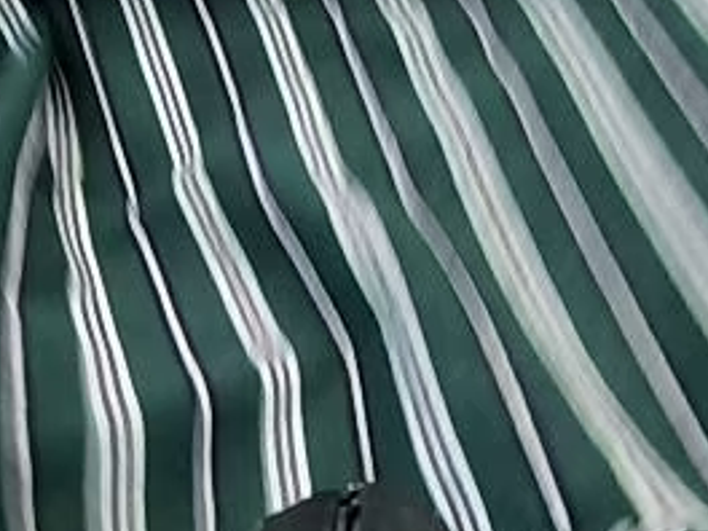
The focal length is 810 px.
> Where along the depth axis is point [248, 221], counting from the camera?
Its depth is about 8.8 inches.
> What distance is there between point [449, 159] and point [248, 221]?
Roughly 2.3 inches.
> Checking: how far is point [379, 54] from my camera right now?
Approximately 10.2 inches.
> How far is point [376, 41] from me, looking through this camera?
Roughly 10.2 inches from the viewpoint.
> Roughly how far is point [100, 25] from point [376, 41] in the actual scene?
Around 3.2 inches, point to point.
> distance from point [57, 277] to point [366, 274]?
Roughly 3.0 inches.
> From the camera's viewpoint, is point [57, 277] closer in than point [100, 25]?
yes
